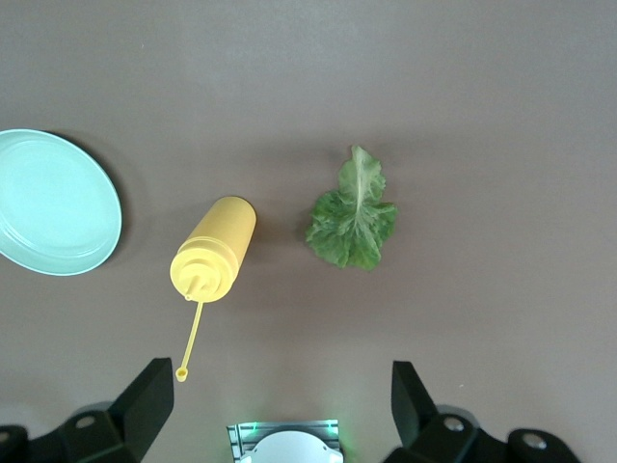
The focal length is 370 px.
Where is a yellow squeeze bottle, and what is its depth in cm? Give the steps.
Location: (206, 262)
Edges: (171, 270), (222, 295)
Apparent span = √((222 - 171)² + (295 - 270)²) = 57 px
Physical span ≈ 5.6 cm
Depth = focal length × physical span / apparent span = 370 × 5.6 / 57 = 36.4 cm
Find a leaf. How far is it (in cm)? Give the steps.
Location: (348, 231)
Edges: (332, 262), (380, 166)
Apparent span = √((380 - 332)² + (262 - 166)²) = 107 px
Physical span ≈ 14.8 cm
Depth = focal length × physical span / apparent span = 370 × 14.8 / 107 = 51.2 cm
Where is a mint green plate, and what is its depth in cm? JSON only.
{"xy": [61, 214], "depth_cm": 50.4}
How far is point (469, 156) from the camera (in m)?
0.48
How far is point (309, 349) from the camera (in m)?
0.60
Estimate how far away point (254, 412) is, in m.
0.65
